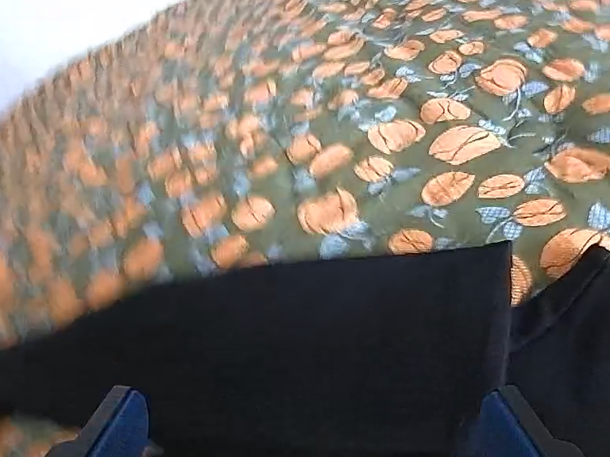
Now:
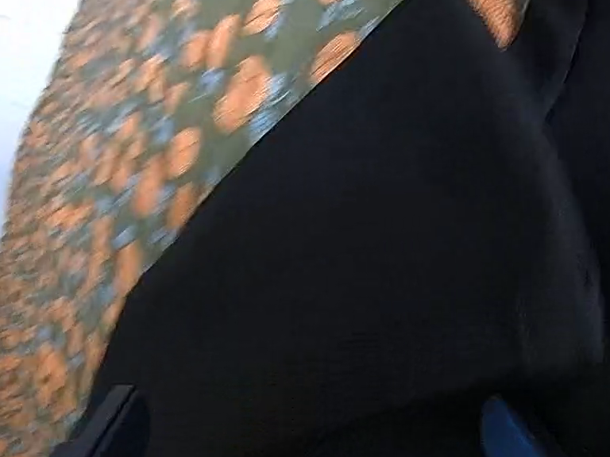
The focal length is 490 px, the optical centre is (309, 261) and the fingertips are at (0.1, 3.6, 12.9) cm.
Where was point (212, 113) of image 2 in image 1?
[293, 206]
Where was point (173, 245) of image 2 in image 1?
[208, 277]
